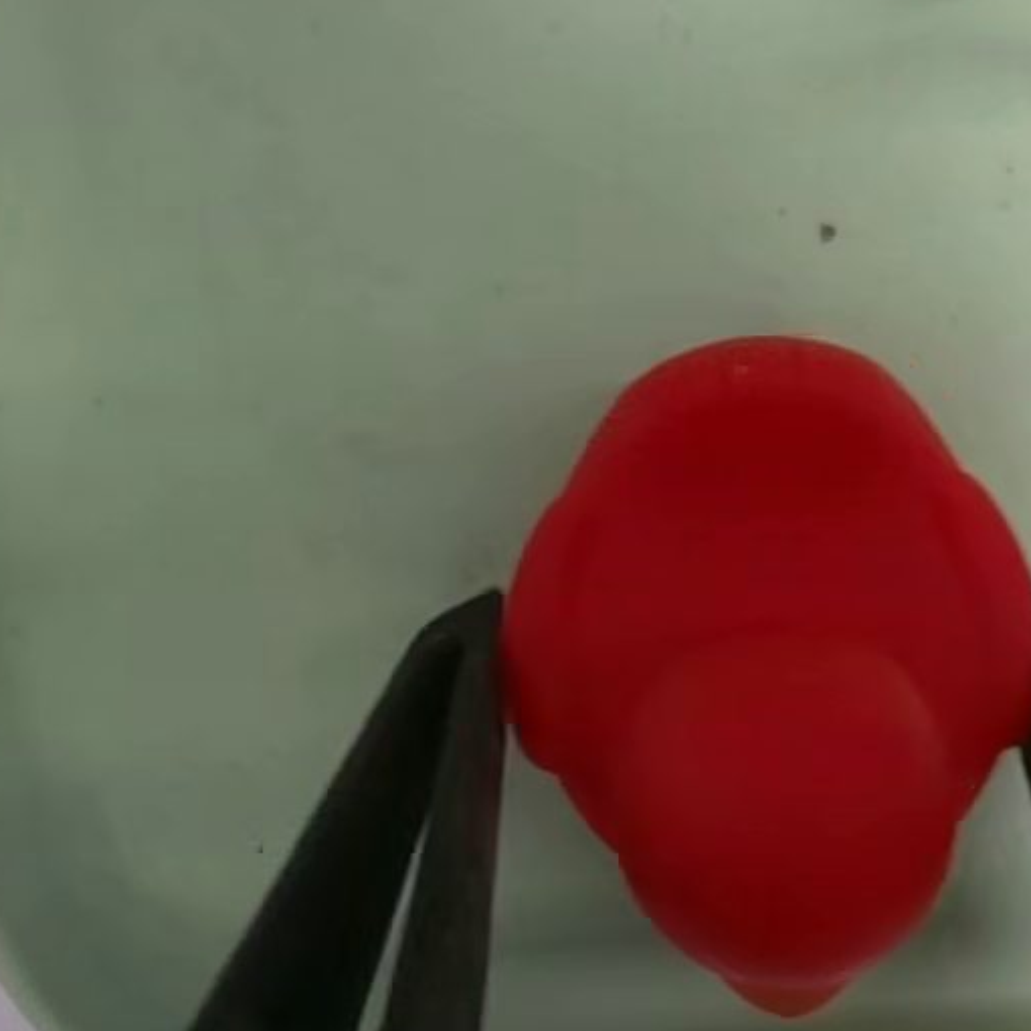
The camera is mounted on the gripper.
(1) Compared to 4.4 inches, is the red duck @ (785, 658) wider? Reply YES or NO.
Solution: NO
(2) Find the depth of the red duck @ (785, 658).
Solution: In camera coordinates, the red duck @ (785, 658) has a depth of 4.3 inches.
